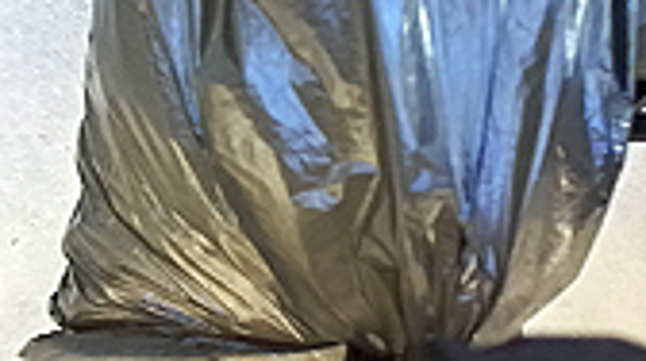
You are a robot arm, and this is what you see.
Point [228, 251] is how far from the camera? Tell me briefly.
The camera is separated from point [228, 251] by 13.2 centimeters.
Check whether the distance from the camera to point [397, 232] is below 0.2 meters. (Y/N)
Y.
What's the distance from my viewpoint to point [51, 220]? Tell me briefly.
Seen from the camera, point [51, 220] lies at a depth of 45.1 centimeters.
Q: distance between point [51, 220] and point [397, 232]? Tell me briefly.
The 3D distance between point [51, 220] and point [397, 232] comes to 50.1 centimeters.
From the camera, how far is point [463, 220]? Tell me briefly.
Looking through the camera, point [463, 220] is about 12.0 centimeters away.
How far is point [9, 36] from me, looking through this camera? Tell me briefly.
The distance between the lens and point [9, 36] is 40.4 centimeters.
